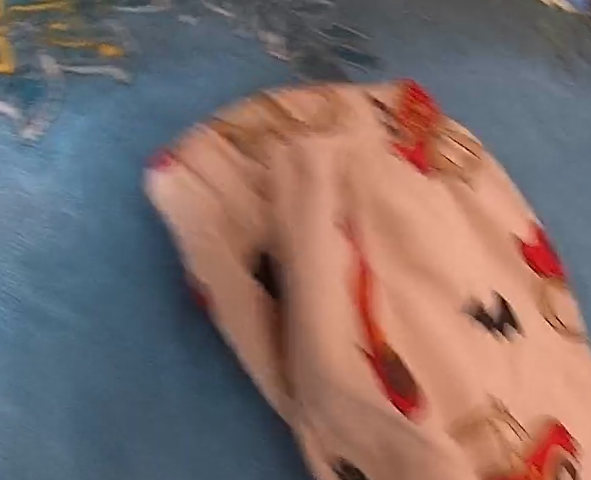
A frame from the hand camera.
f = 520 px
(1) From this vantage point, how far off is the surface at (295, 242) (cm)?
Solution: 14.6
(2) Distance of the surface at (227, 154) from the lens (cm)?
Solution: 15.0
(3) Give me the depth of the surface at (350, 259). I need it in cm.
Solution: 15.2
